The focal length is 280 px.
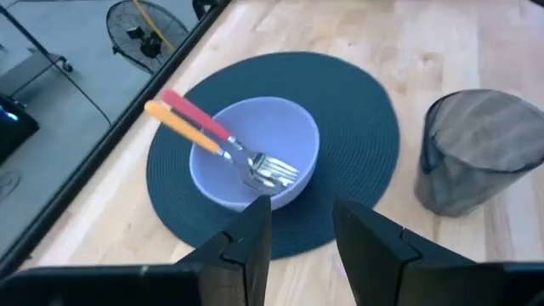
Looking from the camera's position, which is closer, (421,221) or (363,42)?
(421,221)

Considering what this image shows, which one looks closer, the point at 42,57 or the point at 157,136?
the point at 157,136

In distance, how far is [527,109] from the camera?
21.7 centimetres

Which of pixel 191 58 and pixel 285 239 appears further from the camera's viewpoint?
pixel 191 58

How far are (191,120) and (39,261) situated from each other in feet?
0.907

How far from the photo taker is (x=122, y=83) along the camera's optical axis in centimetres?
212.7

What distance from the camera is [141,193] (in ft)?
1.271

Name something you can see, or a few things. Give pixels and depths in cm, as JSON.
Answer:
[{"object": "red handle", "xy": [194, 115], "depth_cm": 32.4}, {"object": "orange handle", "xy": [178, 127], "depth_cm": 31.0}]

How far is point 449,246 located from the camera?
272 mm

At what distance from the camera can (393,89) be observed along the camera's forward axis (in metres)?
0.406

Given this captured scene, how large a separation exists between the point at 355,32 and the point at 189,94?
32.3cm

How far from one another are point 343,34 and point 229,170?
34.8 cm

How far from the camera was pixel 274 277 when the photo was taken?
0.287m

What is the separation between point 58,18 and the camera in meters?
3.156

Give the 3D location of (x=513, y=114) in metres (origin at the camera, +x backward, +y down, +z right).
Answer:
(-0.225, -0.034, 0.198)

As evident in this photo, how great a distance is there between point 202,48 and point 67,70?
253.5cm

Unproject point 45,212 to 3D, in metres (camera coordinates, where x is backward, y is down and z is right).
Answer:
(-0.388, 0.080, -0.326)

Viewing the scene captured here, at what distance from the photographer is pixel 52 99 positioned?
2.205 m
